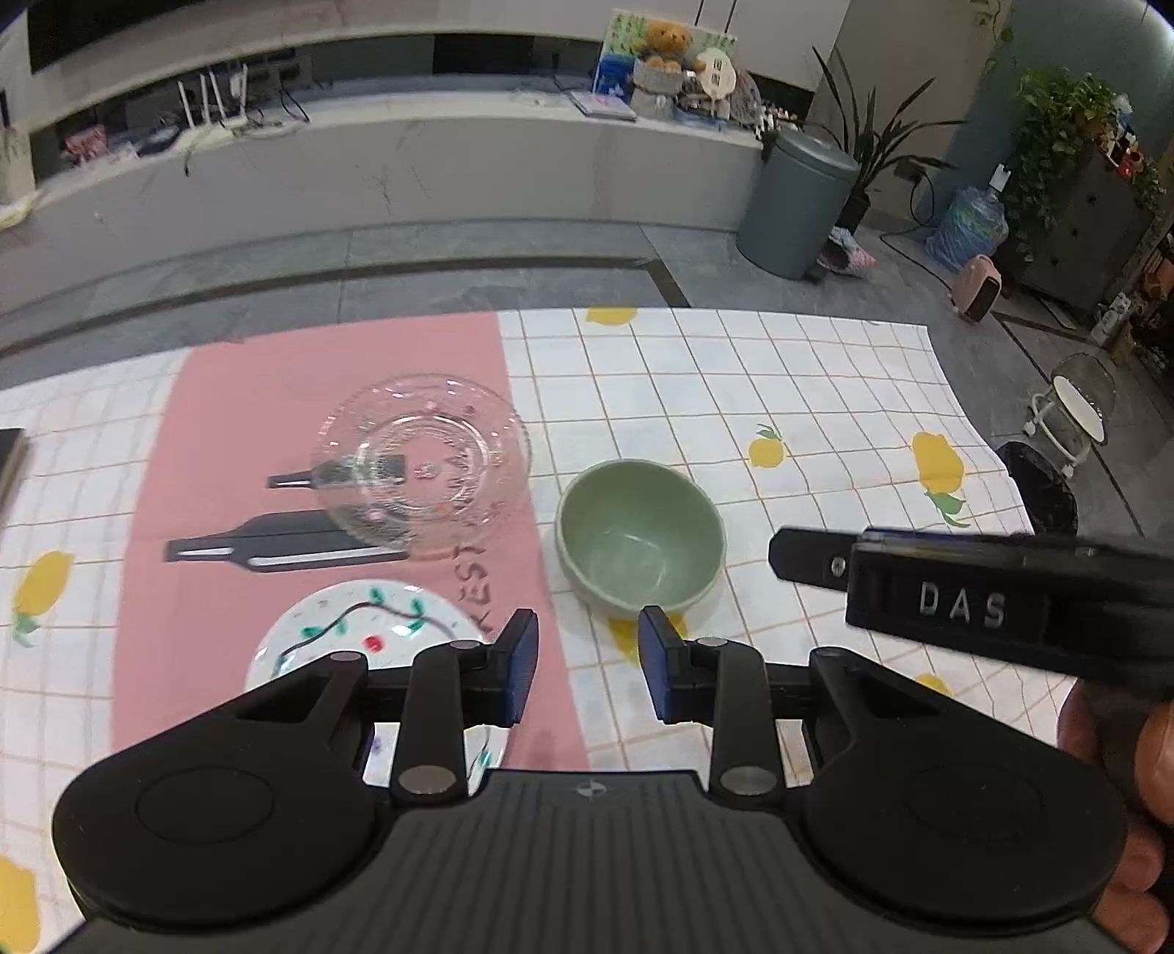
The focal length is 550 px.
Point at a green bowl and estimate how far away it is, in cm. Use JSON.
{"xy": [640, 536], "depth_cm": 35.2}
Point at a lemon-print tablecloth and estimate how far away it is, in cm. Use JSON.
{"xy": [808, 412], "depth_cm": 47.9}
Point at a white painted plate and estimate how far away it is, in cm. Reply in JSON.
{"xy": [345, 632], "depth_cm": 28.6}
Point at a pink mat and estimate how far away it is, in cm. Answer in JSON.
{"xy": [221, 456], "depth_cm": 34.1}
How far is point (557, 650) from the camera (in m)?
0.314
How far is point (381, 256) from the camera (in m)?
1.182
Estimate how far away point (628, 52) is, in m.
1.178
